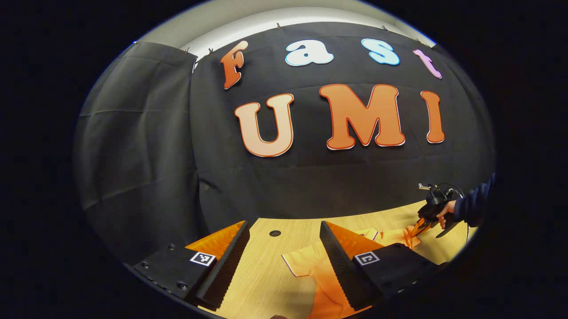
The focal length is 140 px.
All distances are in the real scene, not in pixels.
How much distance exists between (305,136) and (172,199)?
0.777 m

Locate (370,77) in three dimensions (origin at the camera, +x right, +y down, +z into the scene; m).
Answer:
(0.408, -0.460, 0.457)

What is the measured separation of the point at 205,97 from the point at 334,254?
38.80 inches

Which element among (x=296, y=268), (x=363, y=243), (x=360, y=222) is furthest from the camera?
(x=360, y=222)

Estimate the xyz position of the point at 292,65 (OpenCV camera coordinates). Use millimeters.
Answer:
(43, -548, 543)

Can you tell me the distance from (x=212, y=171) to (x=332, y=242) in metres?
0.771

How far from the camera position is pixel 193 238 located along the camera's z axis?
0.591m

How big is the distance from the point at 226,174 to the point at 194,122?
0.435 meters

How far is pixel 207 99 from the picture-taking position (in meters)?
0.700

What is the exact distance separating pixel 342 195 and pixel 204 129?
33.71 inches

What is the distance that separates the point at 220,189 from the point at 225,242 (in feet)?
2.337

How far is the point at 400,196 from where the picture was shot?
0.547m

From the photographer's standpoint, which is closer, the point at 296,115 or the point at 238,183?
the point at 296,115

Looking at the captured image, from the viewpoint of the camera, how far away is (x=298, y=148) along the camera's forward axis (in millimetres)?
645

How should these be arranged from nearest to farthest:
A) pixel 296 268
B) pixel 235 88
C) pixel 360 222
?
pixel 296 268, pixel 360 222, pixel 235 88

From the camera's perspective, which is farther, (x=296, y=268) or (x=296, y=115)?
(x=296, y=115)

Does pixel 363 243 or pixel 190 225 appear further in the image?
pixel 190 225

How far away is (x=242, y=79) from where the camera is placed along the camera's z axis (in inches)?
25.64

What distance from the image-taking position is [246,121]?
27.19 inches

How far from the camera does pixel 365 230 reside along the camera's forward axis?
46.9cm

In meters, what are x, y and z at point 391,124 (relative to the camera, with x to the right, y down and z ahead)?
(0.490, -0.200, 0.486)

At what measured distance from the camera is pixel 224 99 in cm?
71.1

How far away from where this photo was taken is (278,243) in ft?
1.684
